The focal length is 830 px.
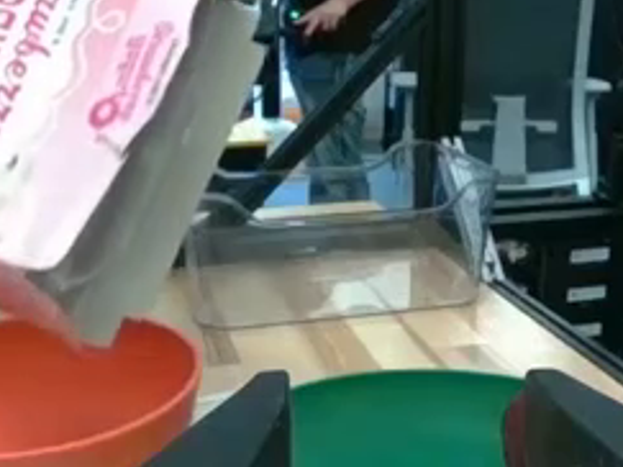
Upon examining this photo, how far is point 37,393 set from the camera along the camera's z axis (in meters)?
0.442

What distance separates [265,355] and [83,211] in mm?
261

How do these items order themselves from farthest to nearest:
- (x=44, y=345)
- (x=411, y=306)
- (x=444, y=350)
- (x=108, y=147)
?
(x=411, y=306) → (x=444, y=350) → (x=44, y=345) → (x=108, y=147)

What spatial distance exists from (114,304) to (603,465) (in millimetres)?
324

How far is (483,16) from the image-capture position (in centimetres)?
244.7

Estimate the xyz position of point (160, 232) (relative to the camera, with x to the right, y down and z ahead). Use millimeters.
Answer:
(-71, 0, 394)

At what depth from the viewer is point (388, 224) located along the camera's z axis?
0.636 meters

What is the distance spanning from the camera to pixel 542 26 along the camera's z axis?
2467 mm

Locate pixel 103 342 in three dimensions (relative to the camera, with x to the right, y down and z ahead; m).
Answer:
(-0.096, 0.051, 0.384)

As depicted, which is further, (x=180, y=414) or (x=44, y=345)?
(x=44, y=345)

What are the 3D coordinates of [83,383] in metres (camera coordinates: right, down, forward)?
(-0.123, 0.081, 0.447)

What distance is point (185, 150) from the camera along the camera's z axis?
400 millimetres

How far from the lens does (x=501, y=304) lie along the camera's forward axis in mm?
670

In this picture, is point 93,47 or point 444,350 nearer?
point 93,47

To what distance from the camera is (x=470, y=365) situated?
55.9 cm

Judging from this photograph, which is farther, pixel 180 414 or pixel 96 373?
pixel 96 373

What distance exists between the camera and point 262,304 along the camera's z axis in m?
0.631

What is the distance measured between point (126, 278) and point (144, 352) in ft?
0.240

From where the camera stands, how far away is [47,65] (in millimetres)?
393

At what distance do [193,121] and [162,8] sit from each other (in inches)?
2.14

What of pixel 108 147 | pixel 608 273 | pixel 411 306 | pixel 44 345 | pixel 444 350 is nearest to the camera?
pixel 108 147

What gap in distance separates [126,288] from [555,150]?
2.370 meters

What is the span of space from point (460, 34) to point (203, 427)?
781 mm
